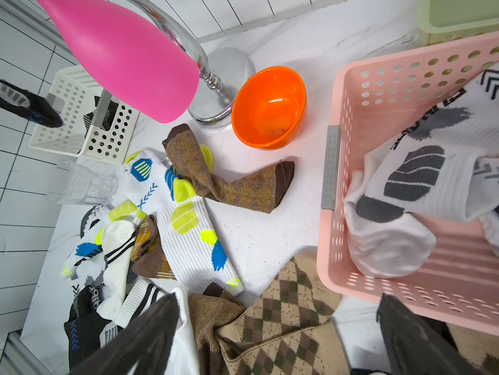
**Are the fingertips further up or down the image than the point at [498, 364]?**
up

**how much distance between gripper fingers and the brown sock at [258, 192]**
20.7 cm

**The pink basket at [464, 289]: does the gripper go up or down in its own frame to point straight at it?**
down

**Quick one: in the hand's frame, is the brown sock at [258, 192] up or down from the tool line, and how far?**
down by 4.9 cm

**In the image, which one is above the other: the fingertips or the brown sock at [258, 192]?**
the brown sock at [258, 192]

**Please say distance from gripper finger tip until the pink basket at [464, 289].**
21.5 cm

